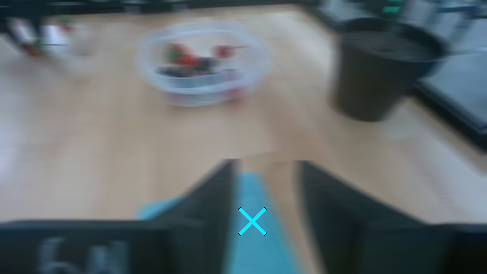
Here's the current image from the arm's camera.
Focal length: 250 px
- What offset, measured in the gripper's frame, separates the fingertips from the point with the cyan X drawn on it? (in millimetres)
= 5 to the left / 77 down / 66 forward
